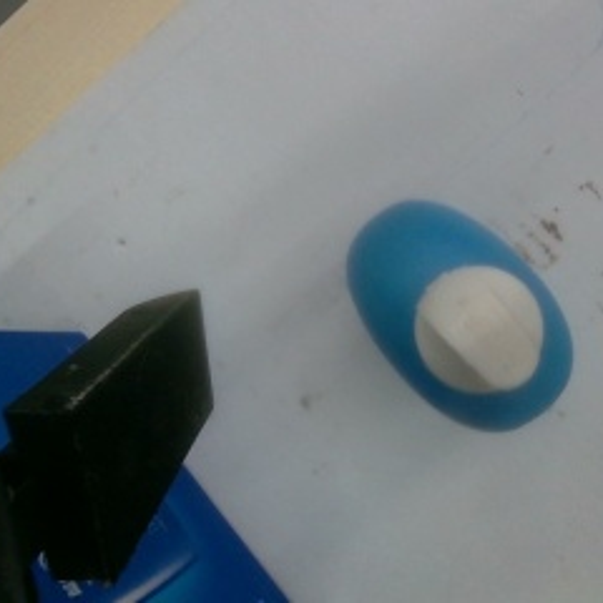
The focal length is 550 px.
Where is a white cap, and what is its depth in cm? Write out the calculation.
Position in the image: (478, 325)
Endpoints: (415, 330), (541, 330)
Size in the image = 541 - 415 = 126 px
True size ≈ 3.1 cm
Distance from the camera = focal length · true size / size in the image = 550 · 3.1 / 126 = 13.5 cm
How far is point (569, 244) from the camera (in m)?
0.322
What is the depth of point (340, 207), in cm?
33.5
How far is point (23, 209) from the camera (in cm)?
35.3
